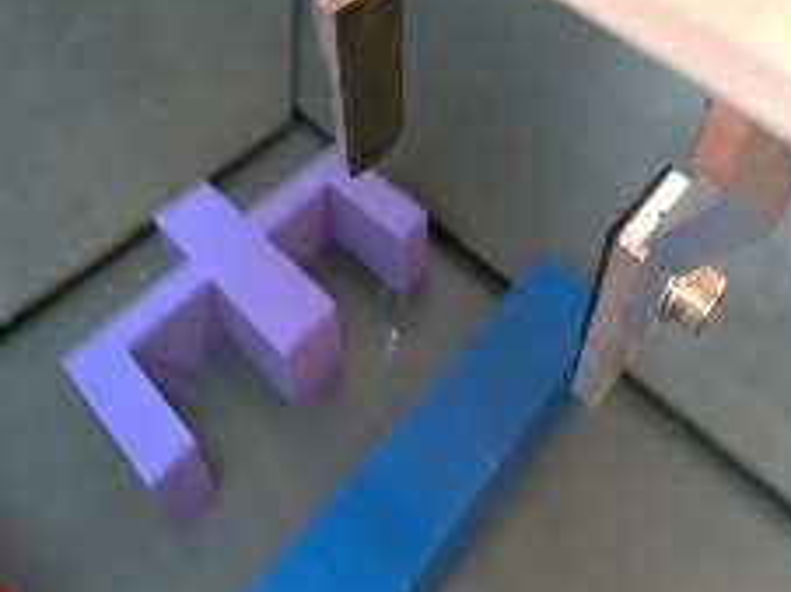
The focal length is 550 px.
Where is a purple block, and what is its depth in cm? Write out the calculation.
Location: (239, 278)
Endpoints: (162, 238), (317, 384)
Span in pixels = sqrt((317 - 162)^2 + (384 - 238)^2) = 213 px
True span: about 9.9 cm
Distance from the camera = focal length * true span / span in pixels = 550 * 9.9 / 213 = 25.6 cm
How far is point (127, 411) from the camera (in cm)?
21.2
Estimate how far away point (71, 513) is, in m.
0.223
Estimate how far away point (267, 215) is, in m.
0.271
